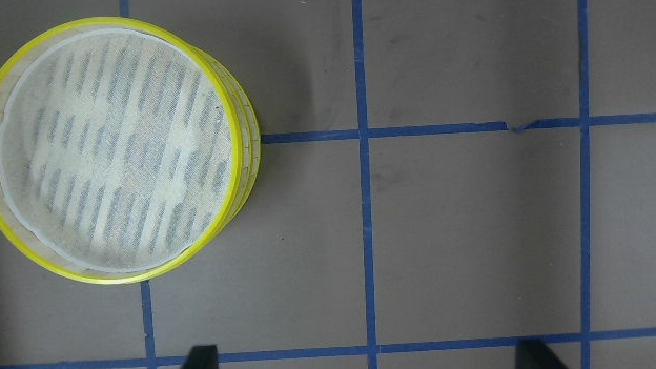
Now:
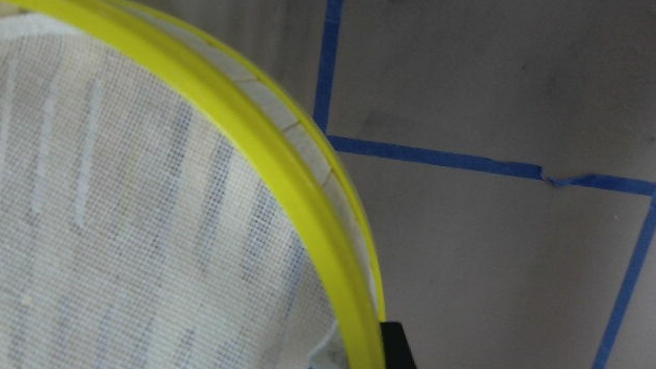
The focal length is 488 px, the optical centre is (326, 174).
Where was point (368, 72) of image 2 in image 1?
[386, 85]
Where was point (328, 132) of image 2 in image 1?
[369, 127]
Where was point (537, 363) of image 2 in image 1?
[543, 259]
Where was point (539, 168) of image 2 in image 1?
[504, 123]
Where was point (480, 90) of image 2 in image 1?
[455, 83]
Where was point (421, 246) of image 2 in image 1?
[443, 190]
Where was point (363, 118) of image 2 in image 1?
[388, 113]
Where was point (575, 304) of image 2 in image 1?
[555, 210]
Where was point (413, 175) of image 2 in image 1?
[427, 143]
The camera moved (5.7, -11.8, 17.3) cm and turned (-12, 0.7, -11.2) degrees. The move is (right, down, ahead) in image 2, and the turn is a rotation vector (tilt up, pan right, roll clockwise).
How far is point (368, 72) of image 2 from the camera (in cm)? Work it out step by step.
Same point in image 1: (386, 85)
Lens distortion: small
Corrected for the turn = (386, 85) rotated by (12, -0.7, 11.2) degrees = (411, -12)
Shift in y = -12 − 72 = -84 px
Pixels from centre = -12 − 174 = -186 px
Depth = (focal length × move down − pixels from centre × move ahead) ÷ shift = (488 × (-11.8) − (-186) × 17.3) ÷ (-84) = (-5758.4 − (-3217.8)) ÷ (-84) = -2540.6 ÷ (-84) = 30.2 cm
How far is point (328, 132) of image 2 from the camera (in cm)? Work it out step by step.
Same point in image 1: (369, 127)
Lens distortion: small
Corrected for the turn = (369, 127) rotated by (12, -0.7, 11.2) degrees = (384, 30)
Shift in y = 30 − 132 = -102 px
Pixels from centre = 30 − 174 = -144 px
Depth = (focal length × move down − pixels from centre × move ahead) ÷ shift = (488 × (-11.8) − (-144) × 17.3) ÷ (-102) = (-5758.4 − (-2491.2)) ÷ (-102) = -3267.2 ÷ (-102) = 32.0 cm
